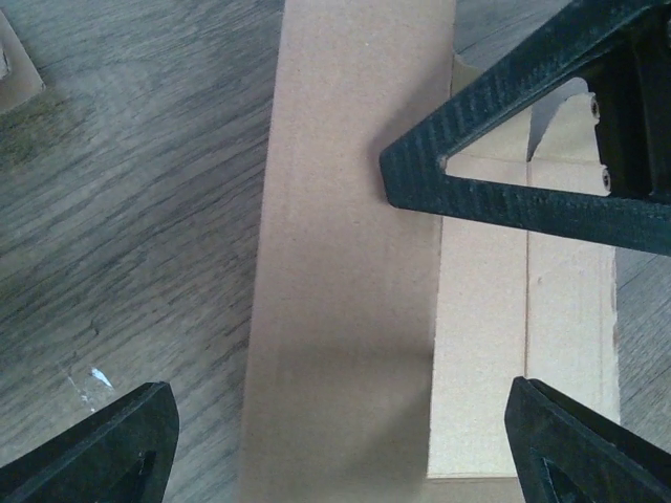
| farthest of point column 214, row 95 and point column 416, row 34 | point column 214, row 95 |
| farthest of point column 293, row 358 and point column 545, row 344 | point column 545, row 344 |
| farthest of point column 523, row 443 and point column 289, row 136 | point column 289, row 136 |
